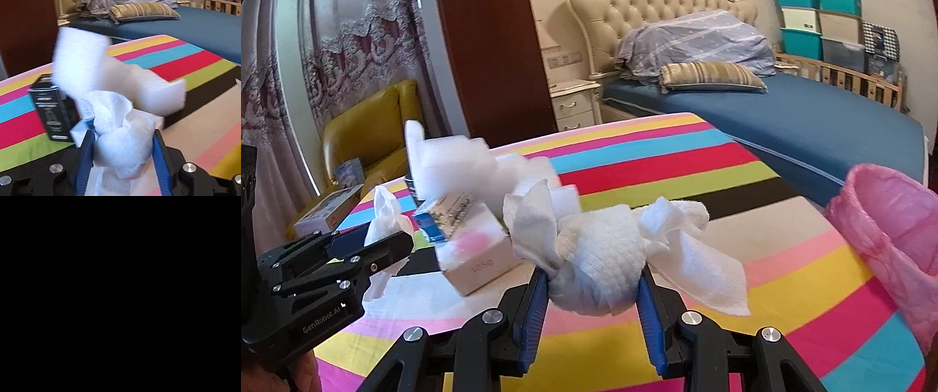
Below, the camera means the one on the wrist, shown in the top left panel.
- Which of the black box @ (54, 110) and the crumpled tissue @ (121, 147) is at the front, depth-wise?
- The crumpled tissue is closer to the camera.
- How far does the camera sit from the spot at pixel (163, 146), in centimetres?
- Roughly 9.5 centimetres from the viewpoint.
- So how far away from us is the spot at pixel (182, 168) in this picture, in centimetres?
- Around 7.4 centimetres.
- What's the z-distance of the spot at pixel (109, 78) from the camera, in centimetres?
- It's 17.2 centimetres away.
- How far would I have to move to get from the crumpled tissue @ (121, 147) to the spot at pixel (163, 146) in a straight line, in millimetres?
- Best guess: 25 millimetres.
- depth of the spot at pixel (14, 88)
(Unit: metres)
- The depth is 0.359 metres.
